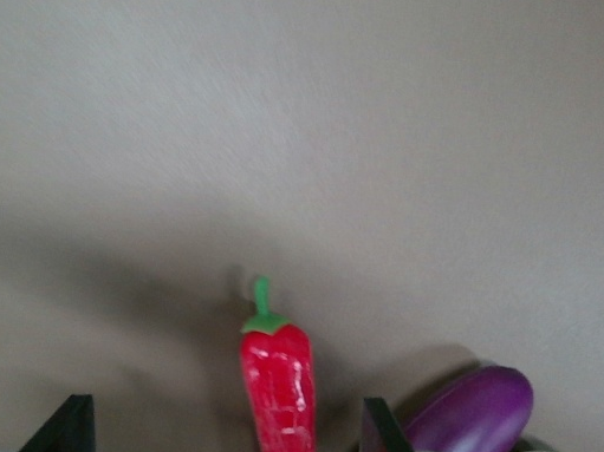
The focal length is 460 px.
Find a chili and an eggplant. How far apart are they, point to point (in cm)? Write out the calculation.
Chili: at (279, 413), depth ≈ 18.8 cm
Eggplant: at (467, 423), depth ≈ 19.5 cm
Offset across the image ≈ 8.1 cm
Depth offset = 19.5 - 18.8 = 0.7 cm
Straight-line distance = sqrt(offset across the image^2 + depth offset^2) = sqrt(8.1^2 + 0.7^2) = 8.1 cm
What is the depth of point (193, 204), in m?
0.198
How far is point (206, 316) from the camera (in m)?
0.207
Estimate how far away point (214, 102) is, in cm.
19.2
